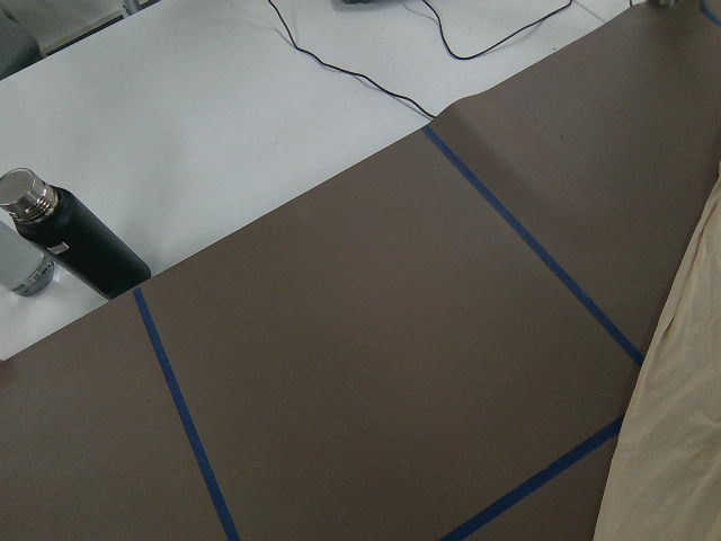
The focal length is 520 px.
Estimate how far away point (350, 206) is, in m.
0.618
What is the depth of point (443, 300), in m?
0.546
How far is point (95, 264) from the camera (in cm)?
62.6
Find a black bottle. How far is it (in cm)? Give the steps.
Pixel: (49, 214)
Edge pixels: (52, 257), (87, 210)
Apparent size = sqrt((87 - 52)^2 + (257 - 210)^2) = 59 px
Real size ≈ 6.4 cm
Distance from the camera = focal length * real size / apparent size = 520 * 6.4 / 59 = 56.4 cm
